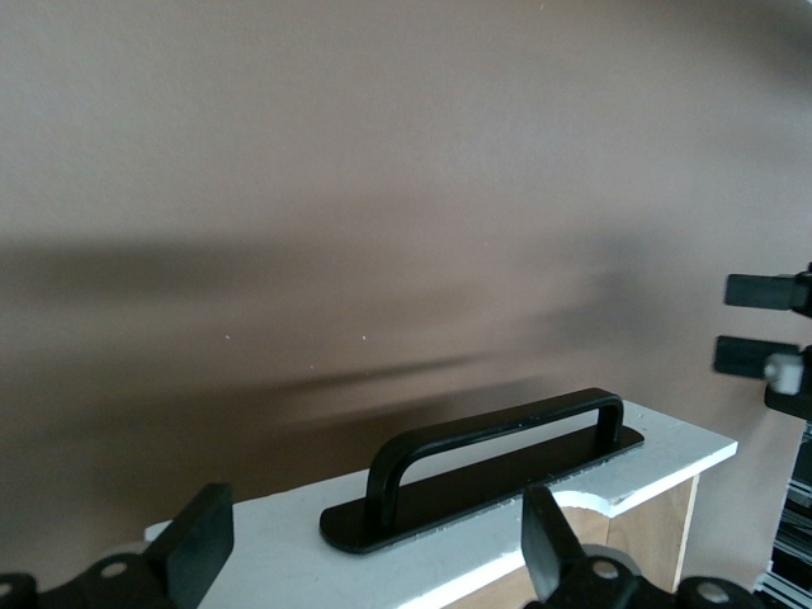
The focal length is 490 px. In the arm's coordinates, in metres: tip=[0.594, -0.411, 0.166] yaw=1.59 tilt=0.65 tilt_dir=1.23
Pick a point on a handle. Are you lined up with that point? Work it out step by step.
Handle: pixel (415, 444)
Going straight down, the gripper lands at: (230, 349)
Gap right in the picture ≈ 0.044 m
Gap up in the picture ≈ -0.018 m
Picture right, in the arm's axes = (cos(yaw), sin(yaw)) = (cos(1.59), sin(1.59)) = (-0.019, 1.000)
Picture up, in the arm's axes = (-sin(yaw), cos(yaw)) = (-1.000, -0.019)
Move = gap right * picture right + gap up * picture up = 0.044 * (-0.019, 1.000) + (-0.018) * (-1.000, -0.019) = (0.017, 0.044) m
Target = tip + move = (0.594, -0.411) + (0.017, 0.044) = (0.611, -0.367) m
Distance to move = sqrt(0.017^2 + 0.044^2) = 0.047 m
Lined up (within 0.02 m)? 0.047 >= 0.02, so no
